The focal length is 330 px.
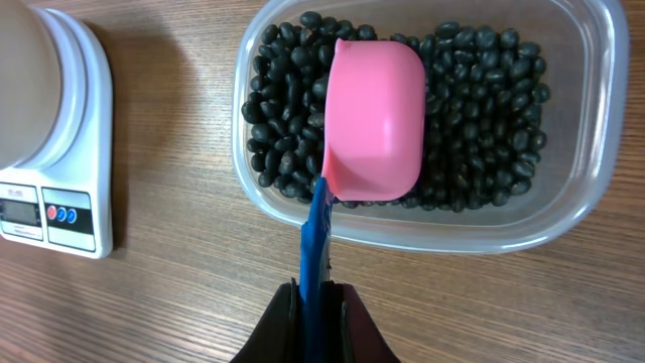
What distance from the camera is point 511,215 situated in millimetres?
145

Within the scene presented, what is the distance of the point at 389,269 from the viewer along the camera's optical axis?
21.5cm

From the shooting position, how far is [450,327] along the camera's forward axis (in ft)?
0.665

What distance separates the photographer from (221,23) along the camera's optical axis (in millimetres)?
253

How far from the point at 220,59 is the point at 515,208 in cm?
22.5

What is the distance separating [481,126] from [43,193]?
36.7 centimetres

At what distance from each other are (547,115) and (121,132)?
12.59 inches

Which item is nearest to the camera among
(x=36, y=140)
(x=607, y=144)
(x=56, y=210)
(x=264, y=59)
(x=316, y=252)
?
(x=316, y=252)

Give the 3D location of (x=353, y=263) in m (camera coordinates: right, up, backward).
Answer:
(0.023, -0.056, -0.223)

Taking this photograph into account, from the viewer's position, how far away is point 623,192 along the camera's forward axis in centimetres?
17.1

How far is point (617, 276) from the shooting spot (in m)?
0.173

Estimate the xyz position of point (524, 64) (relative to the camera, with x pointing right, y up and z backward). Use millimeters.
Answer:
(97, 55, -153)

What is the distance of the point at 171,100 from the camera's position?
0.893ft

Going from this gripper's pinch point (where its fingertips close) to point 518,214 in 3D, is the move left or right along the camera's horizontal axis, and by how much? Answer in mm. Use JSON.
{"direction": "right", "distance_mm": 87}

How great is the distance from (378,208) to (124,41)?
0.272m

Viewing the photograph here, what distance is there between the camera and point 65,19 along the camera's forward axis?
277 millimetres

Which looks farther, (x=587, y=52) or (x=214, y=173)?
(x=214, y=173)

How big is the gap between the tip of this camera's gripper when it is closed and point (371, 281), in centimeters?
13.3

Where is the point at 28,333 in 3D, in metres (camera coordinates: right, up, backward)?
(-0.316, -0.166, -0.353)

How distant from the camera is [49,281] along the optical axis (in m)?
0.337

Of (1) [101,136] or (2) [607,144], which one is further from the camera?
(1) [101,136]

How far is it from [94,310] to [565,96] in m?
0.404

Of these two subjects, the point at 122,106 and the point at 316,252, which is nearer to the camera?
the point at 316,252

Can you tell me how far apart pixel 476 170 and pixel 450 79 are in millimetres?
51

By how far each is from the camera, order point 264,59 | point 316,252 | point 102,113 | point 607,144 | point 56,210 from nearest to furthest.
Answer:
point 316,252 < point 607,144 < point 264,59 < point 102,113 < point 56,210

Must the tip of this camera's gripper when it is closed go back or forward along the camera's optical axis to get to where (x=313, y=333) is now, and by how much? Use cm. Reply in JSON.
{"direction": "back", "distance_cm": 2.1}

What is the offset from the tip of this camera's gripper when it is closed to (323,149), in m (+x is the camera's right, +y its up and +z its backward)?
(0.002, 0.050, -0.063)
